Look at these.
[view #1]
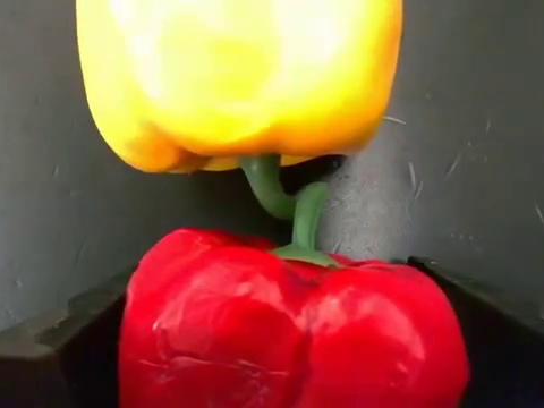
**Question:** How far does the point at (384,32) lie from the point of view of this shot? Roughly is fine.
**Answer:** ~3 inches

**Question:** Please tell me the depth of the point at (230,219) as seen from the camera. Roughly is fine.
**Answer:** ~5 inches

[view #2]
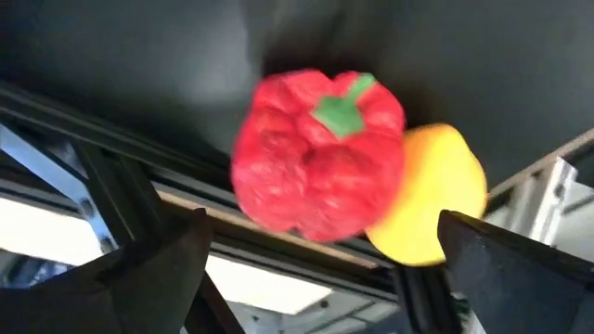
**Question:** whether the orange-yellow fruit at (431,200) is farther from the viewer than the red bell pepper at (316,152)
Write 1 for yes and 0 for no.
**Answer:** 1

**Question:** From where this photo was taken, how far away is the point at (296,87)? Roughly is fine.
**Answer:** ~4 inches

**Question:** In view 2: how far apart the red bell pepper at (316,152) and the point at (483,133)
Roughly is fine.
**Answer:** ~4 inches

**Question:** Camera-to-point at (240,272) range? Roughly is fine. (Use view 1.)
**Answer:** ~3 inches

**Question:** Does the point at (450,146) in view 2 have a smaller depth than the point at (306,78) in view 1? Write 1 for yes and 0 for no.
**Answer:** 0

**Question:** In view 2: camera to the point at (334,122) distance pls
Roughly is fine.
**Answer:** ~4 inches

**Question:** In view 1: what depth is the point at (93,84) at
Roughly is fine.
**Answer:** ~3 inches

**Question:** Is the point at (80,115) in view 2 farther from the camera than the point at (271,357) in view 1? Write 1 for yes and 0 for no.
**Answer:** 1

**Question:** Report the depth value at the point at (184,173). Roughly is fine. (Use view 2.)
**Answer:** ~6 inches

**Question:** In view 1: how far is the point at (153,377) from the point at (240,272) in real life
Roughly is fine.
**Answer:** ~1 inch

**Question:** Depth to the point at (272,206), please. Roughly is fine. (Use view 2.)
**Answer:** ~4 inches

